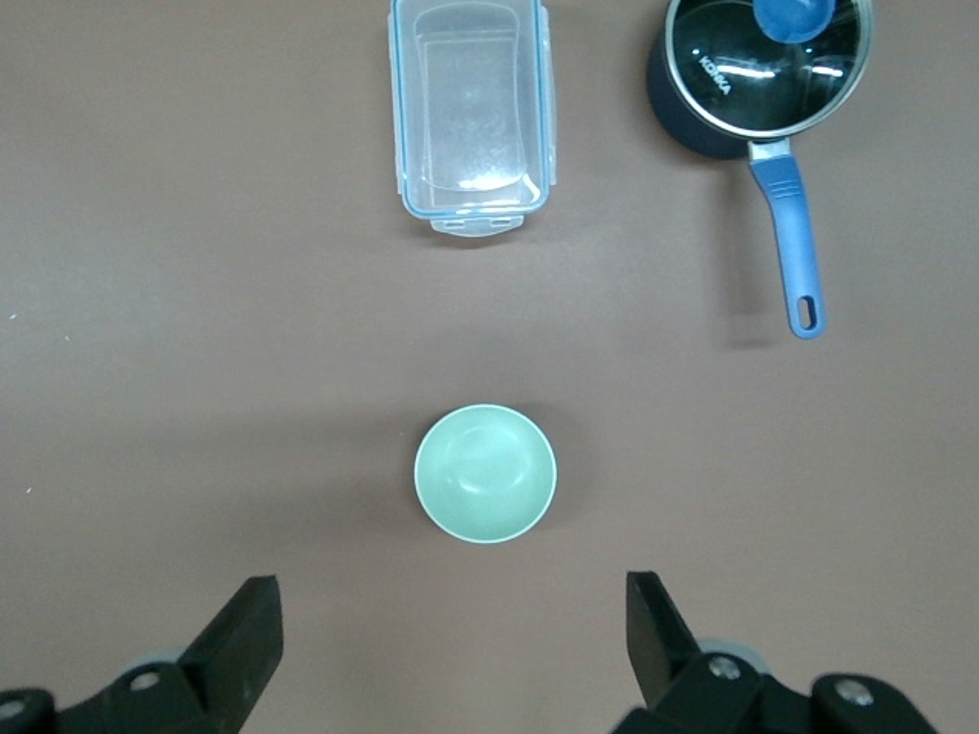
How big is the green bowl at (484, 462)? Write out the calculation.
Physical size ≈ 13.7 cm
Edge pixels: (415, 474), (556, 474)
Size in pixels = 556 - 415 = 141 px
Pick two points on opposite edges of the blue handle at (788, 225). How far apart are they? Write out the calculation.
Physical size ≈ 16.0 cm
Edge pixels: (772, 156), (816, 336)
Size in pixels = √((816 - 772)² + (336 - 156)²) = 185 px
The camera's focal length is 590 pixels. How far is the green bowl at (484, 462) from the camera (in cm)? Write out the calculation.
Distance = focal length × physical size / size in pixels = 590 × 13.7 / 141 = 57.3 cm
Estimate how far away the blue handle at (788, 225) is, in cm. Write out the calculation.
Distance = focal length × physical size / size in pixels = 590 × 16.0 / 185 = 51.0 cm
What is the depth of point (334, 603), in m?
0.63
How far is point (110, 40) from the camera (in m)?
0.58
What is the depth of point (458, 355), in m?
0.60
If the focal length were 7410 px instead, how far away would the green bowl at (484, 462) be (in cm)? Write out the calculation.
Distance = focal length × physical size / size in pixels = 7410 × 13.7 / 141 = 720.0 cm
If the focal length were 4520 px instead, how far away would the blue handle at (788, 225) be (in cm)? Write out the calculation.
Distance = focal length × physical size / size in pixels = 4520 × 16.0 / 185 = 390.9 cm
